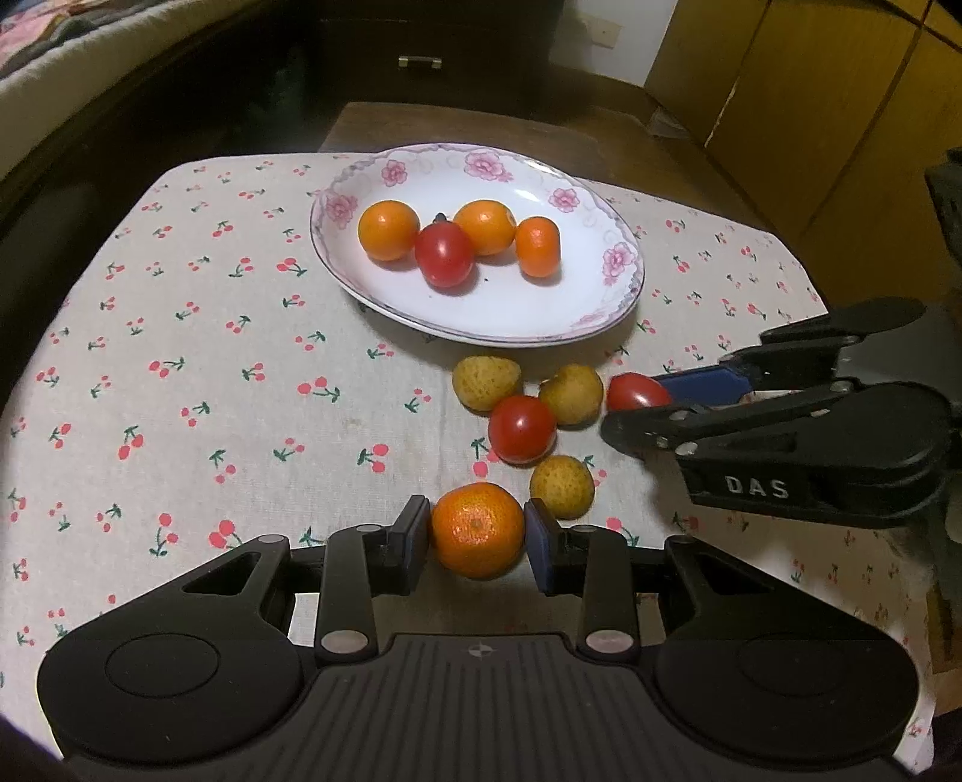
How broad is the loose tomato at column 521, row 427?
=> About 3 cm
Estimate, in the real 3D scene, the distance from the flowered white plate at column 620, row 264 to the cherry-print tablecloth at column 199, row 374.
=> About 23 cm
Distance of the mandarin at column 475, row 533 from the lens?
=> About 14 cm
I want to know how far the loose tomato at column 521, row 427 is from the mandarin at column 475, row 533.
=> About 5 cm
Where along the depth axis is the cherry-print tablecloth at column 199, row 374, counting from the camera?
=> About 18 cm
